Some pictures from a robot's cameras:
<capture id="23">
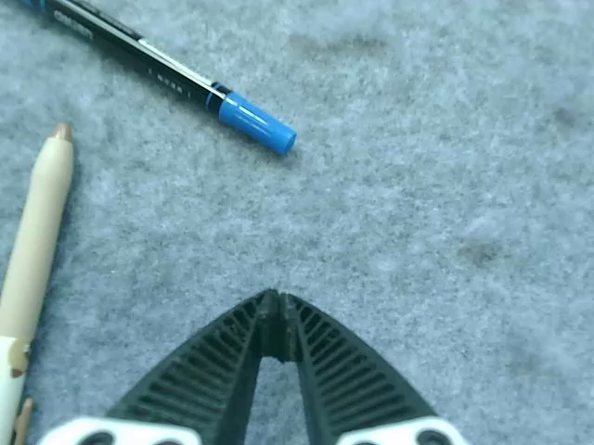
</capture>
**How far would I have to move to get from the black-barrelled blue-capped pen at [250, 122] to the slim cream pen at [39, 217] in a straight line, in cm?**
7.1

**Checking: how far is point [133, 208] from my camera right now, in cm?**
13.8

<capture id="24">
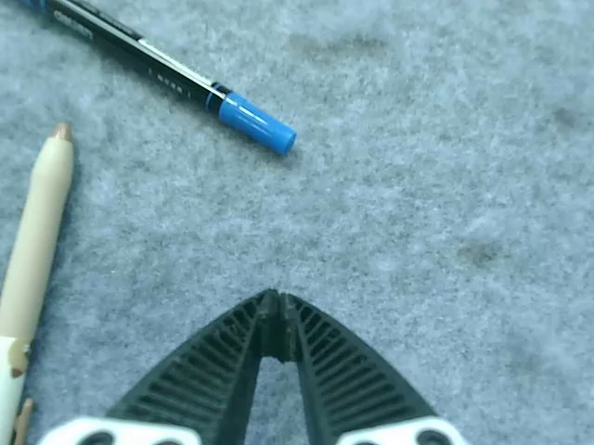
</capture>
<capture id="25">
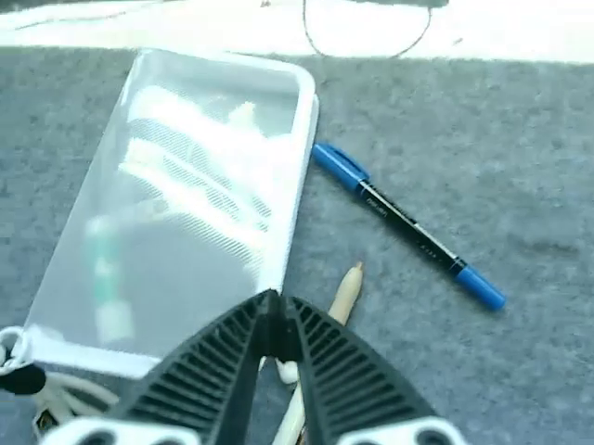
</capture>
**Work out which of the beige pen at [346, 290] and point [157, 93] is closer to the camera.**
beige pen at [346, 290]

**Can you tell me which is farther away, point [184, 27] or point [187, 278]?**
point [184, 27]

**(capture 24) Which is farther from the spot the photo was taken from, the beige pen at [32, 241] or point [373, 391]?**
beige pen at [32, 241]

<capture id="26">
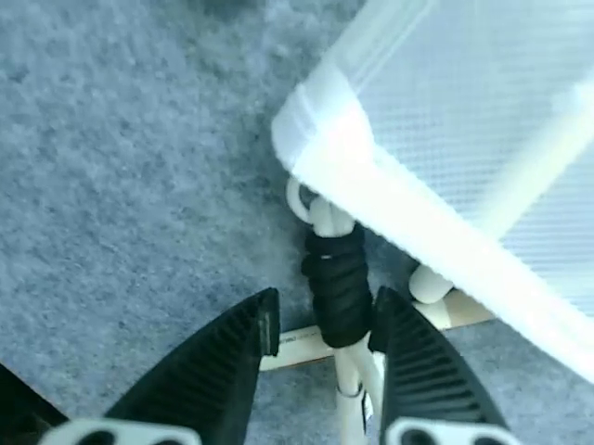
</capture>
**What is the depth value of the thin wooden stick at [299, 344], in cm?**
13.6

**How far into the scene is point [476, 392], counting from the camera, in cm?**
8.6

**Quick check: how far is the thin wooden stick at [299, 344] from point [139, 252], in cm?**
5.8

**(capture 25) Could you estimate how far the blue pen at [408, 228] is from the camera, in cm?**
23.3

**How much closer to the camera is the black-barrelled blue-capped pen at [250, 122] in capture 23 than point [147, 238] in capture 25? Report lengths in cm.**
12.9

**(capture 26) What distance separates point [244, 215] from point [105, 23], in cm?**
5.9

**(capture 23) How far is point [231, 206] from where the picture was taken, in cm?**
13.9

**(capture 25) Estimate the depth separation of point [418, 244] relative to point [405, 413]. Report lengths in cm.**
15.0

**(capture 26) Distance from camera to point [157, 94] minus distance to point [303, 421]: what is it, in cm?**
-5.2

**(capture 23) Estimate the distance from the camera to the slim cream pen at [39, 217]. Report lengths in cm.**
13.0

